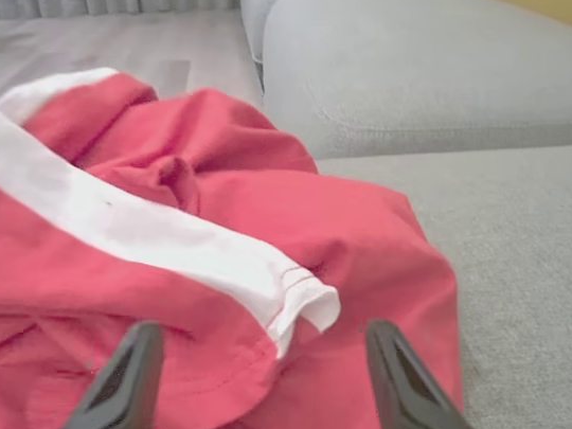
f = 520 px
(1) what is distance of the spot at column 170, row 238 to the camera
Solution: Estimated at 145 millimeters.
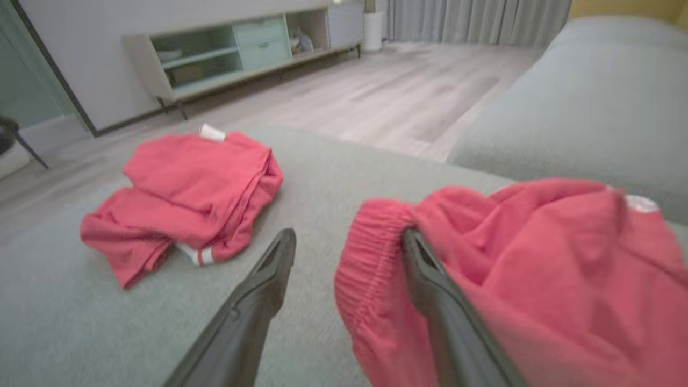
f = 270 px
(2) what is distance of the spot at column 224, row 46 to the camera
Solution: Estimated at 1803 millimeters.
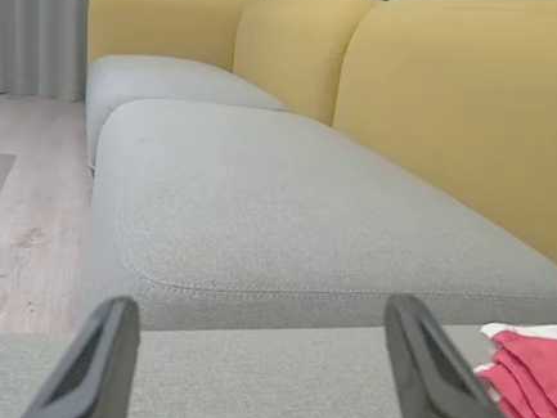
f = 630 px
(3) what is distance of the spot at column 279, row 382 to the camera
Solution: Estimated at 357 millimeters.
